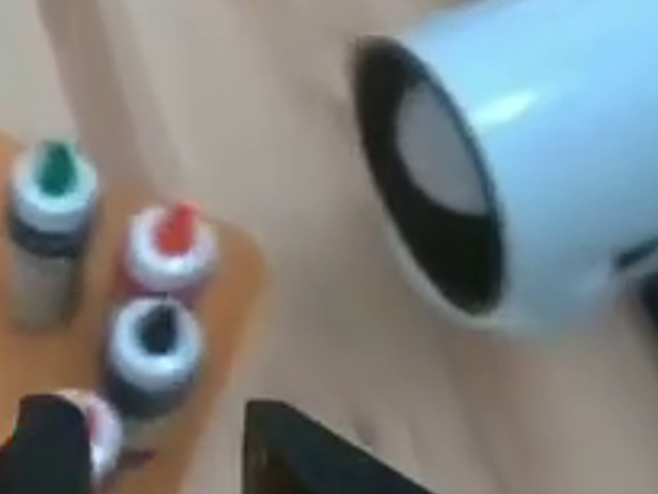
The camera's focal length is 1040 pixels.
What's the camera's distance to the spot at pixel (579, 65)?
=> 36.1 centimetres
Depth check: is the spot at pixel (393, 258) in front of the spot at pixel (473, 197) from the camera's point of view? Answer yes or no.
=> no
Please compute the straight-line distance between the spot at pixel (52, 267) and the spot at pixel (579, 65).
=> 18.8 centimetres
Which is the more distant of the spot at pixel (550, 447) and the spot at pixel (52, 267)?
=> the spot at pixel (550, 447)
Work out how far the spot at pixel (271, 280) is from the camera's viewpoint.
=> 46.3 centimetres
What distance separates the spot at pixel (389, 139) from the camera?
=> 41.8 centimetres
